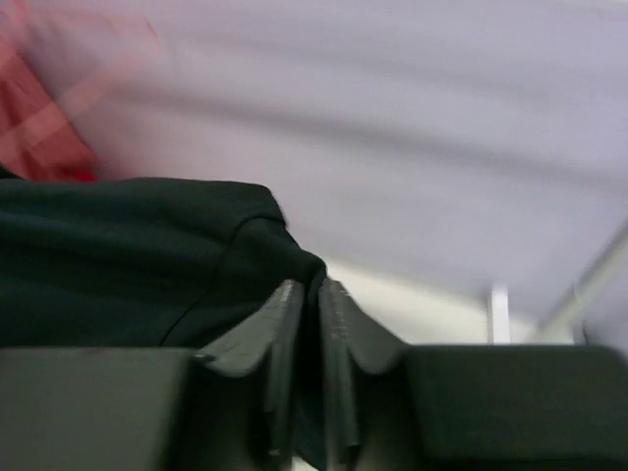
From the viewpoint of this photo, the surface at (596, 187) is 53.8 centimetres away.
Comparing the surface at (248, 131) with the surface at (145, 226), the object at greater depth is the surface at (248, 131).
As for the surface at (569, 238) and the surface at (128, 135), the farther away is the surface at (128, 135).
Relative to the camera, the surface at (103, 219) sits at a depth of 20.7 centimetres.
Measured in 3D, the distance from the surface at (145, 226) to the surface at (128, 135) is 61.8 centimetres.
